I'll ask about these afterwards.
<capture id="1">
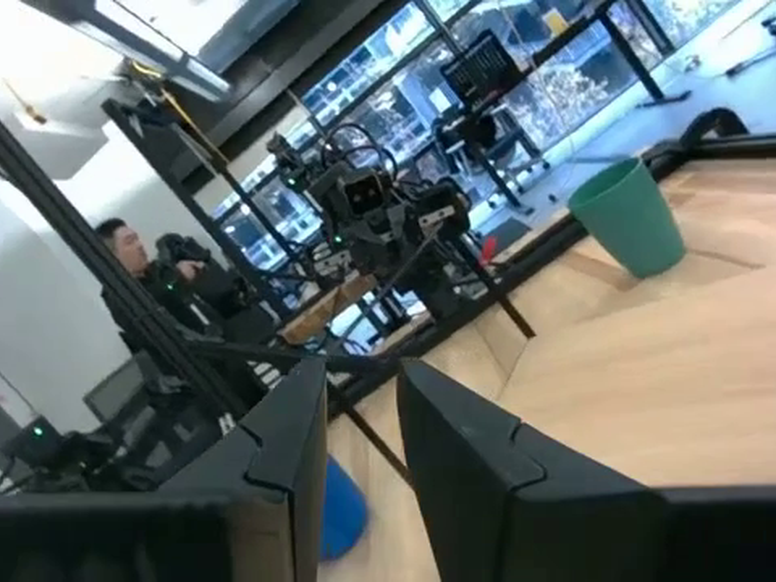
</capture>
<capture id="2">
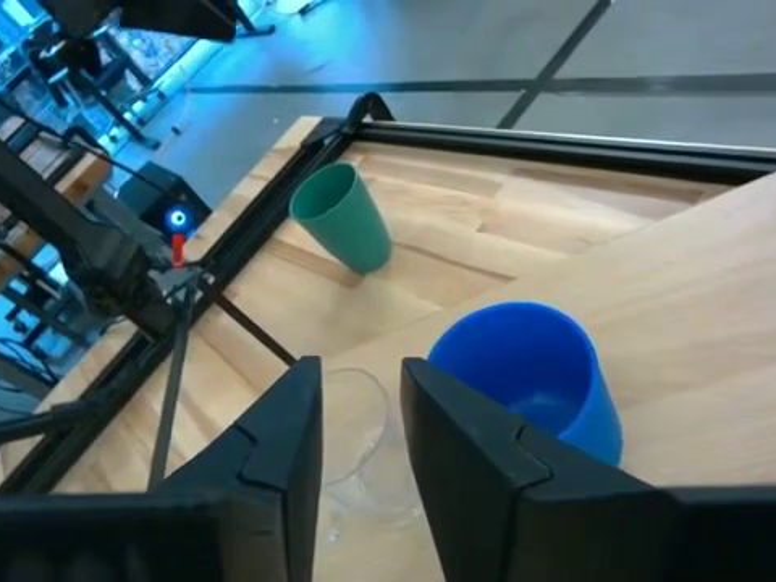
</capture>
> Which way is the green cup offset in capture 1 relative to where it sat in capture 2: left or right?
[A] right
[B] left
[A]
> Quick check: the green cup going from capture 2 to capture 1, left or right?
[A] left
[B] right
[B]
